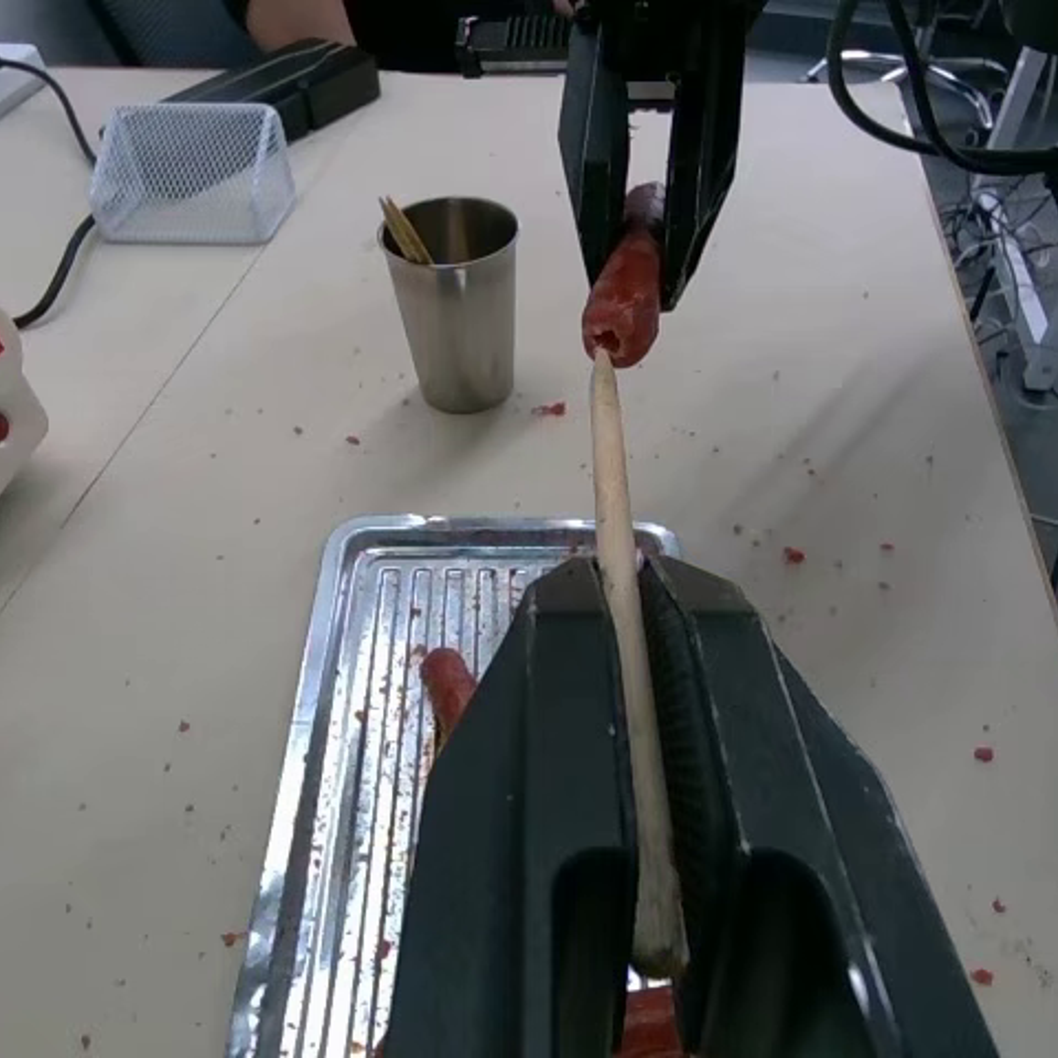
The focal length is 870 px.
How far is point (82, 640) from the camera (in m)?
0.321
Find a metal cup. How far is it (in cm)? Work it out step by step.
Pixel: (459, 298)
Edges: (447, 197), (447, 411)
Size in the image = 411 - 197 = 214 px
Physical size ≈ 9.4 cm
Distance = focal length * physical size / size in the image = 870 * 9.4 / 214 = 38.2 cm
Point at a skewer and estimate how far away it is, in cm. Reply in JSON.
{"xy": [613, 486], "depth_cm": 11.1}
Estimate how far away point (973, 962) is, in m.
0.226
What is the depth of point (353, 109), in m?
0.670
